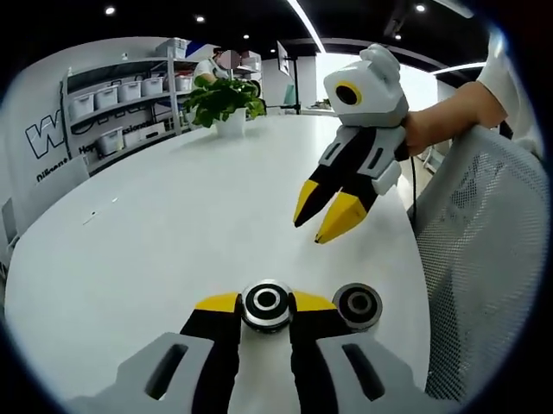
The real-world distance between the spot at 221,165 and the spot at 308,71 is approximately 578.7 centimetres.
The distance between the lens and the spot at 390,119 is 12.5 centimetres.
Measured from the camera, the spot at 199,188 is 32.7 centimetres away.
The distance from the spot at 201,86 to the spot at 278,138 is 42.7 centimetres.
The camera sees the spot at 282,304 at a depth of 12.0 centimetres.
